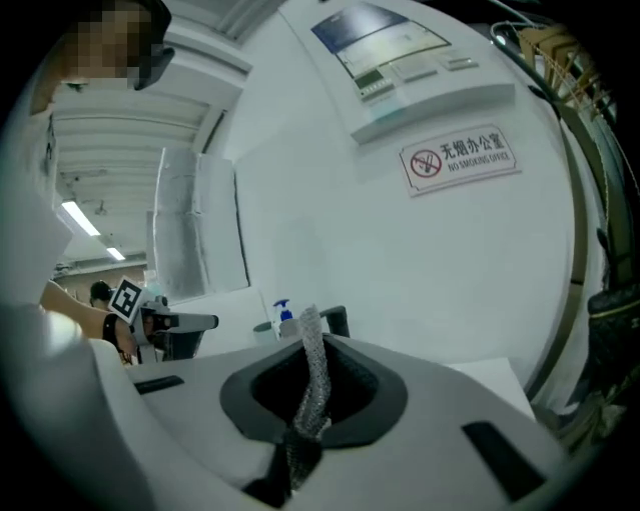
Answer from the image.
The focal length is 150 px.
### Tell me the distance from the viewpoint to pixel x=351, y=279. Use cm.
About 37.7 cm.

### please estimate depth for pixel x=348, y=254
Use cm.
That's 37.9 cm.

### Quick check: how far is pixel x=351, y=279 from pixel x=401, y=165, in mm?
Straight line: 298 mm.

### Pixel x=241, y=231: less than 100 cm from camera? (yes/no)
yes

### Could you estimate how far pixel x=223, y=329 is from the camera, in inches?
That's 17.7 in.

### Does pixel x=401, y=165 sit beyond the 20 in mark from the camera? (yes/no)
no

